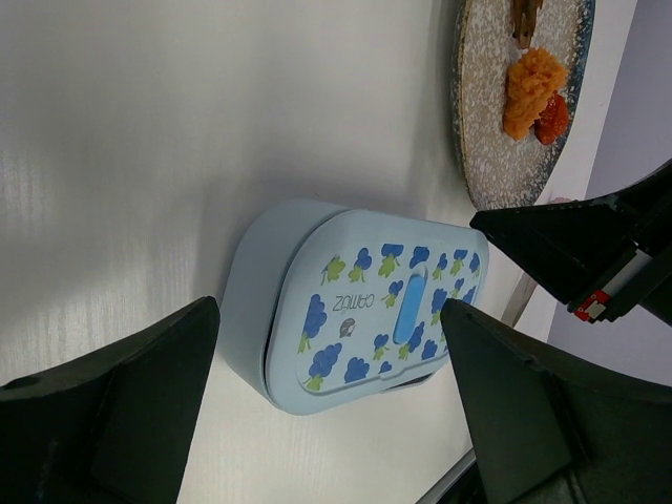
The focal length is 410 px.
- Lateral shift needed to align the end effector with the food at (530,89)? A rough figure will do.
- Something like 15 cm right.
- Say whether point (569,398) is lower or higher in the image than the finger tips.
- In the image, point (569,398) appears lower than the finger tips.
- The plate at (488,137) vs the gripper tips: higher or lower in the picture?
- In the picture, the plate at (488,137) appears higher than the gripper tips.
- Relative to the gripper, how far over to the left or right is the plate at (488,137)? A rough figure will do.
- Probably 13 cm right.
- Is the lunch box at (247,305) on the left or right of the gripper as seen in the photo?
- Confirmed: left.
